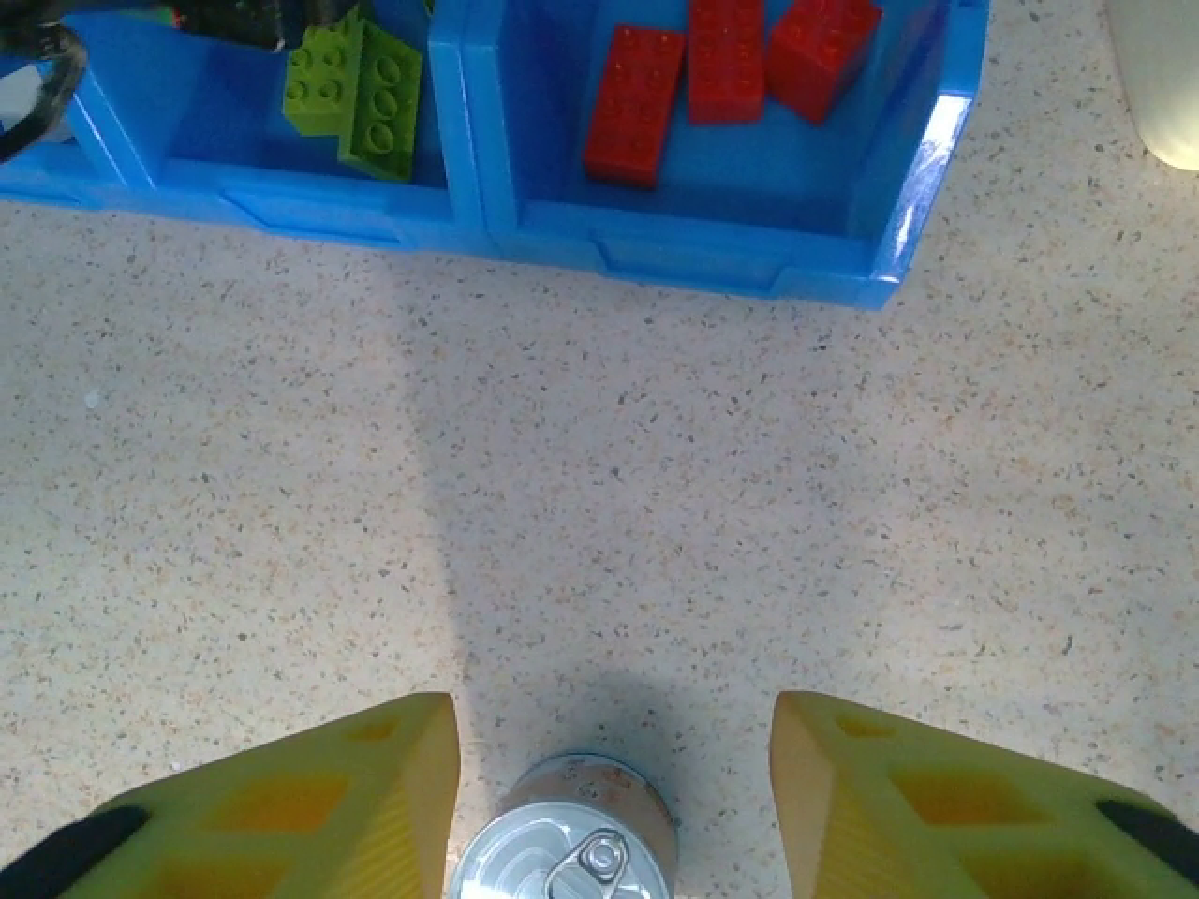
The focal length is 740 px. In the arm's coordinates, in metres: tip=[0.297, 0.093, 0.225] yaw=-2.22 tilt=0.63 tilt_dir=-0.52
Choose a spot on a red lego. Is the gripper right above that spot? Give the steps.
Red lego: at (630, 120)
Going straight down, the gripper lands at: (663, 624)
Error right in the picture ≈ -0.007 m
Error up in the picture ≈ 0.209 m
Picture right, in the arm's axes = (cos(yaw), sin(yaw)) = (cos(-2.22), sin(-2.22)) = (-0.605, -0.797)
Picture up, in the arm's axes = (-sin(yaw), cos(yaw)) = (0.797, -0.605)
Move = error right × picture right + error up × picture up = -0.007 × (-0.605, -0.797) + 0.209 × (0.797, -0.605) = (0.171, -0.121) m
Goal = tip + move = (0.297, 0.093) + (0.171, -0.121) = (0.468, -0.028) m
Distance to move = √(0.171² + (-0.121)²) = 0.209 m
Lined up (within 0.02 m)? 0.209 ≥ 0.02, so no
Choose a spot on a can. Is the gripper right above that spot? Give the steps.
Can: at (581, 828)
Going straight down, the gripper lands at: (663, 624)
Error right in the picture ≈ -0.027 m
Error up in the picture ≈ -0.062 m
Picture right, in the arm's axes = (cos(yaw), sin(yaw)) = (cos(-2.22), sin(-2.22)) = (-0.605, -0.797)
Picture up, in the arm's axes = (-sin(yaw), cos(yaw)) = (0.797, -0.605)
Move = error right × picture right + error up × picture up = -0.027 × (-0.605, -0.797) + (-0.062) × (0.797, -0.605) = (-0.033, 0.059) m
Goal = tip + move = (0.297, 0.093) + (-0.033, 0.059) = (0.264, 0.152) m
Distance to move = √((-0.033)² + 0.059²) = 0.068 m
Lined up (within 0.02 m)? 0.068 ≥ 0.02, so no
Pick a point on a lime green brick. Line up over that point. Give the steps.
Lime green brick: at (377, 141)
Going straight down, the gripper lands at: (663, 624)
Error right in the picture ≈ -0.120 m
Error up in the picture ≈ 0.211 m
Picture right, in the arm's axes = (cos(yaw), sin(yaw)) = (cos(-2.22), sin(-2.22)) = (-0.605, -0.797)
Picture up, in the arm's axes = (-sin(yaw), cos(yaw)) = (0.797, -0.605)
Move = error right × picture right + error up × picture up = -0.120 × (-0.605, -0.797) + 0.211 × (0.797, -0.605) = (0.241, -0.032) m
Goal = tip + move = (0.297, 0.093) + (0.241, -0.032) = (0.538, 0.061) m
Distance to move = √(0.241² + (-0.032)²) = 0.243 m
Lined up before the move (within 0.02 m)? 0.243 ≥ 0.02, so no
